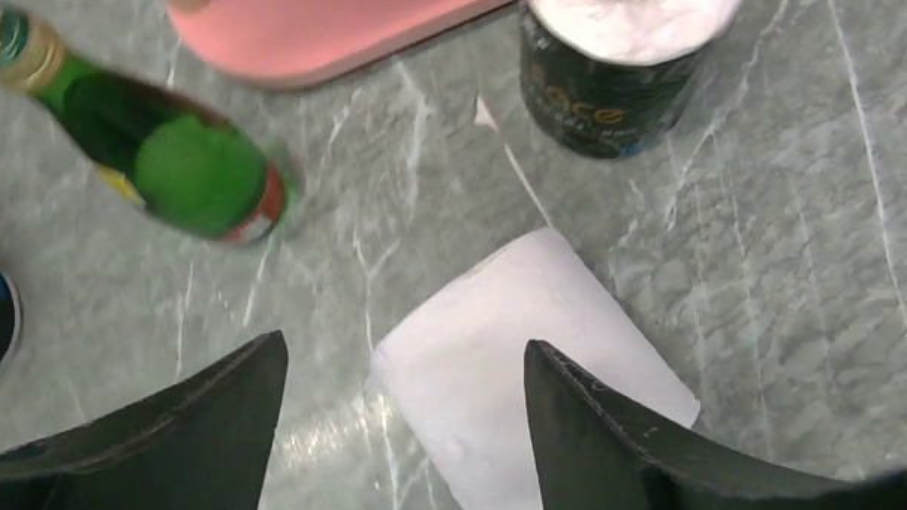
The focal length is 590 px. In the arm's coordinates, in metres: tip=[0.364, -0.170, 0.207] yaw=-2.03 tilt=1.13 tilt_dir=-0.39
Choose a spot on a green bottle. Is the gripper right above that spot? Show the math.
Green bottle: at (175, 142)
Spot straight below the gripper: (444, 377)
Error right in the image ≈ -0.128 m
Error up in the image ≈ 0.107 m
Image right, in the arm's axes = (cos(yaw), sin(yaw)) = (cos(-2.03), sin(-2.03)) = (-0.443, -0.896)
Image up, in the arm's axes = (-sin(yaw), cos(yaw)) = (0.896, -0.443)
Move = error right · image right + error up · image up = -0.128 · (-0.443, -0.896) + 0.107 · (0.896, -0.443) = (0.153, 0.067) m
Goal = tip + move = (0.364, -0.170) + (0.153, 0.067) = (0.517, -0.103) m
Length of the move = √(0.153² + 0.067²) = 0.167 m
Lined up (within 0.02 m)? 0.167 ≥ 0.02, so no
